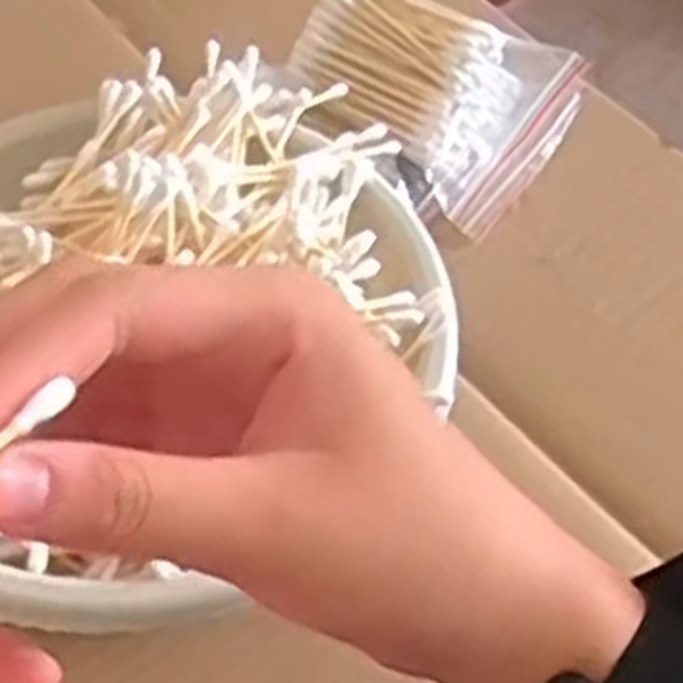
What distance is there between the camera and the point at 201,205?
1.338 feet

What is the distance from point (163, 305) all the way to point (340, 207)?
0.202m

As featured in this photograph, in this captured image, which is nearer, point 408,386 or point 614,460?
point 408,386

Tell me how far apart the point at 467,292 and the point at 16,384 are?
0.302m

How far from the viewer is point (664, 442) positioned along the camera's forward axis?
1.510 ft

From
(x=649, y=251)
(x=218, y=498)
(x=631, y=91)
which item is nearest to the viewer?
(x=218, y=498)

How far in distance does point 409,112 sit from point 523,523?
0.861ft

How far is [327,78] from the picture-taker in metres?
0.499

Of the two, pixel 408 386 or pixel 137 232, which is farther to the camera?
pixel 137 232

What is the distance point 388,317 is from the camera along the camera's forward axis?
16.06 inches

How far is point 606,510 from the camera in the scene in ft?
1.475

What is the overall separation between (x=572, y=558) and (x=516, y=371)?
227 millimetres

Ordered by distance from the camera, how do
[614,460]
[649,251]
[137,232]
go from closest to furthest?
[137,232]
[614,460]
[649,251]

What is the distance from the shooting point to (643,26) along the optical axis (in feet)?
4.204

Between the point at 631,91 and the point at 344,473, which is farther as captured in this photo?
the point at 631,91

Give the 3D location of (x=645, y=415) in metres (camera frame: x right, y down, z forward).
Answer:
(0.109, 0.027, 0.467)

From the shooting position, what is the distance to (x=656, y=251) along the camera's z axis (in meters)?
0.512

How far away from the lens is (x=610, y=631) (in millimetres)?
253

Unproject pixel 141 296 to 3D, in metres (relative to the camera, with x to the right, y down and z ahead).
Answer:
(-0.035, -0.008, 0.228)

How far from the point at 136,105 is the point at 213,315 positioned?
23.1cm

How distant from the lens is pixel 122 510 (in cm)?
21.6

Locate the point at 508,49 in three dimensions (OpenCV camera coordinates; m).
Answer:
(0.065, -0.114, 0.497)

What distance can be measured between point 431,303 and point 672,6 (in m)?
0.996
